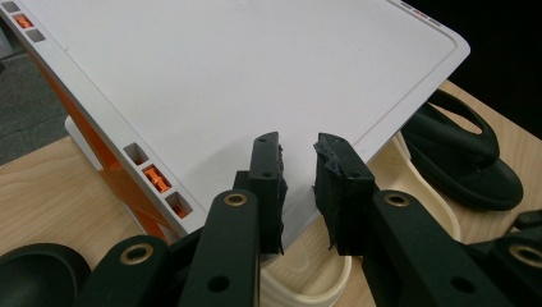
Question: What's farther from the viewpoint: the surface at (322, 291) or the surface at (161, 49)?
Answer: The surface at (322, 291).

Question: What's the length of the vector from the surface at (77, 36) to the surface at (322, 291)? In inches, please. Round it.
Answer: 8 in.

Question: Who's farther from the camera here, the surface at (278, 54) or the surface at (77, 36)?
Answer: The surface at (278, 54).

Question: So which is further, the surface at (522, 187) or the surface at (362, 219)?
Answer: The surface at (522, 187).

